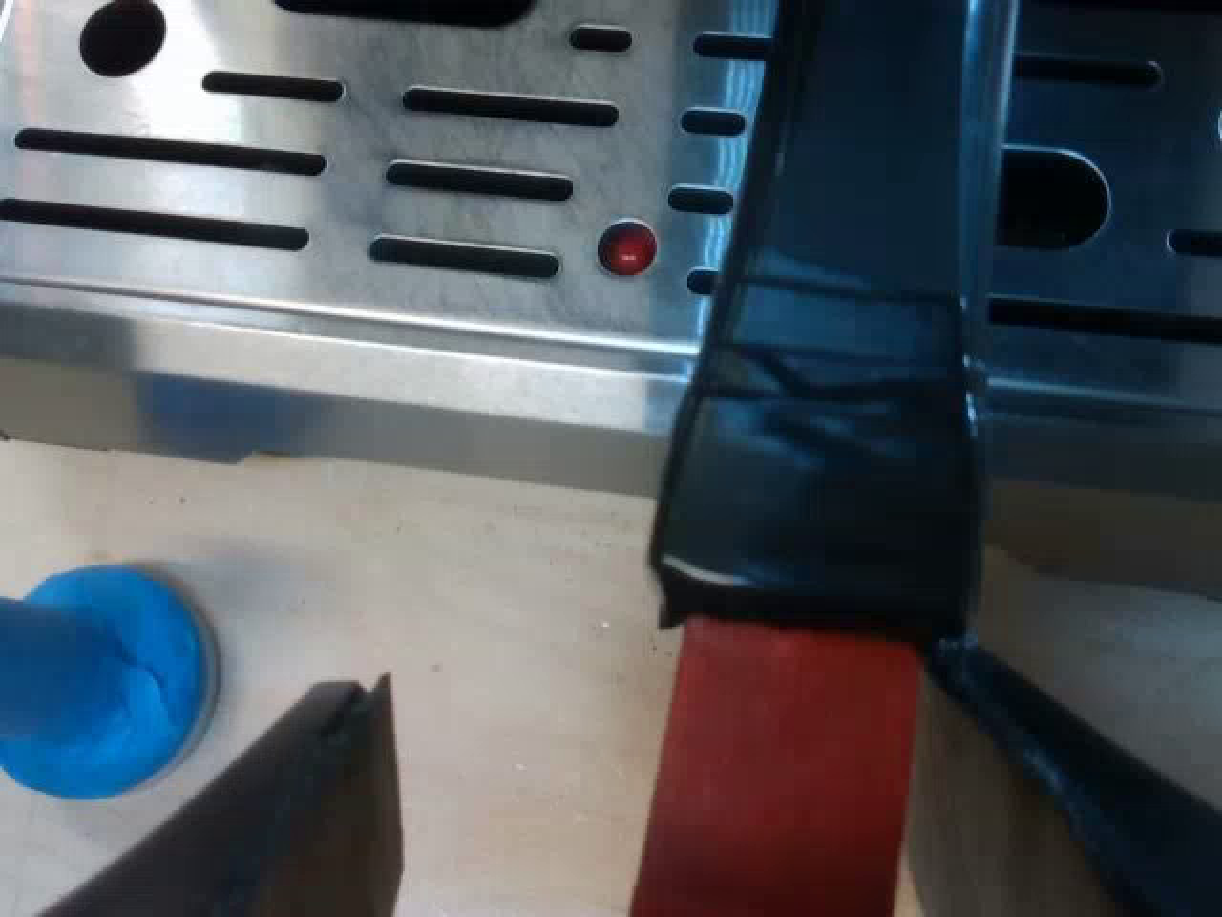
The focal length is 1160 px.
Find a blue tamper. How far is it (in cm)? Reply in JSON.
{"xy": [96, 679], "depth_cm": 23.9}
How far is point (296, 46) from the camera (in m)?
0.235
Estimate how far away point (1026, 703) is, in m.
0.098
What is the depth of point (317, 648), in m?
0.264
